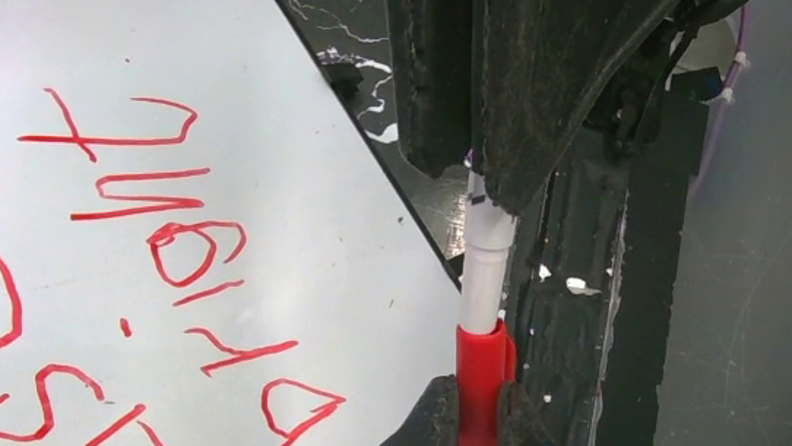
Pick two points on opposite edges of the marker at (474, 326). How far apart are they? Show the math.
Physical span: about 1.0 cm
Opposite edges: (458, 326), (504, 326)
Apparent span = 504 - 458 = 46 px
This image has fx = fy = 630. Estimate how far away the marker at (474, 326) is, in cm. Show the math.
Depth = focal length * physical span / apparent span = 630 * 1.0 / 46 = 13.7 cm
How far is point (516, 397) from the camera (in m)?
0.128
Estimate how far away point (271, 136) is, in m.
0.370
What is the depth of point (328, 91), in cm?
41.6
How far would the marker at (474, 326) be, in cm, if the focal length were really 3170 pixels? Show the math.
Depth = focal length * physical span / apparent span = 3170 * 1.0 / 46 = 68.9 cm
